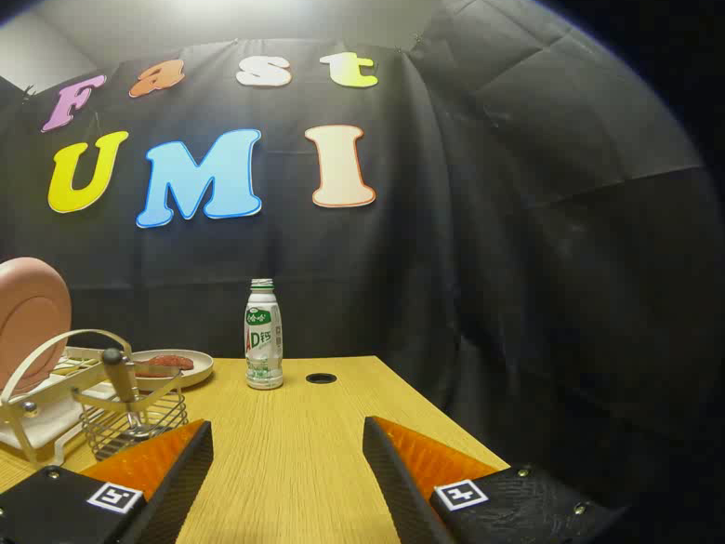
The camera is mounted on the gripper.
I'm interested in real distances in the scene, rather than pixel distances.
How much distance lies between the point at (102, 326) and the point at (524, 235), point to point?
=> 1.055 m.
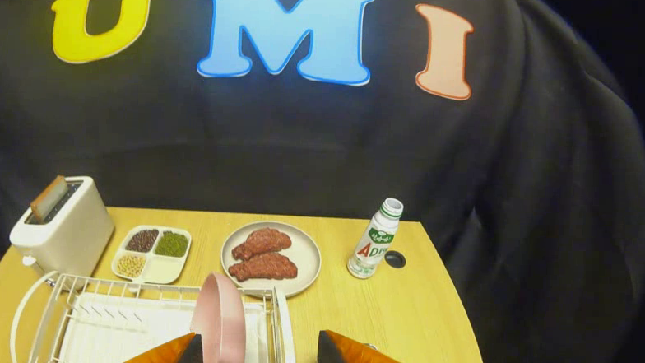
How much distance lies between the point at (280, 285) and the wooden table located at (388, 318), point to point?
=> 0.224 m.
